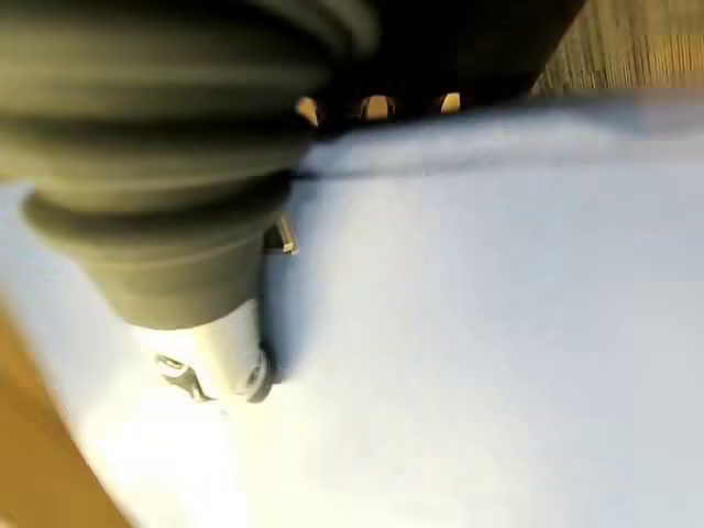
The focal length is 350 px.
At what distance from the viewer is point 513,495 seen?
8.9 centimetres

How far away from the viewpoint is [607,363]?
0.070 meters

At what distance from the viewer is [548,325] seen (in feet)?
0.239

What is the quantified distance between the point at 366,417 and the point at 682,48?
0.729 m

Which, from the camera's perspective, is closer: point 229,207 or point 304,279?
point 229,207

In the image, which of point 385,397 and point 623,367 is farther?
point 385,397

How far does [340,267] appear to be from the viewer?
8.6 cm

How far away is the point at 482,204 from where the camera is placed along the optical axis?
0.228 feet

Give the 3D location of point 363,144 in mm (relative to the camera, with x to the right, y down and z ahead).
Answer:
(6, -29, 74)

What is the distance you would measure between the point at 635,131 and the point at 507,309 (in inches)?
1.51

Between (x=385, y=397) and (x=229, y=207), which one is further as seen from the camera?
(x=385, y=397)

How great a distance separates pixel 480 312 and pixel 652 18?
0.703 m

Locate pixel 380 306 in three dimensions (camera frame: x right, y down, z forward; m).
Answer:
(0.011, 0.006, 0.086)

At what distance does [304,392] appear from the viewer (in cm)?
10.5

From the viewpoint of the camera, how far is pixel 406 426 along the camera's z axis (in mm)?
95

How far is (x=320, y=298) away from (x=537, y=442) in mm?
63

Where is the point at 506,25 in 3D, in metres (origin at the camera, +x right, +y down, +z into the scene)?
(0.039, -0.058, 0.078)

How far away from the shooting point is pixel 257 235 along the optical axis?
2.83 inches

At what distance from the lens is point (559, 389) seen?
7.6 cm

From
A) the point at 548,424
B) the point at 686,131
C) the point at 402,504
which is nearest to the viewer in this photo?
the point at 686,131

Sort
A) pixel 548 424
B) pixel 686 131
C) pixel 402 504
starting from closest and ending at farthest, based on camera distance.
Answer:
pixel 686 131 < pixel 548 424 < pixel 402 504

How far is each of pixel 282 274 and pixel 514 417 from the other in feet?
0.221

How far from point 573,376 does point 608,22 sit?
0.708 metres
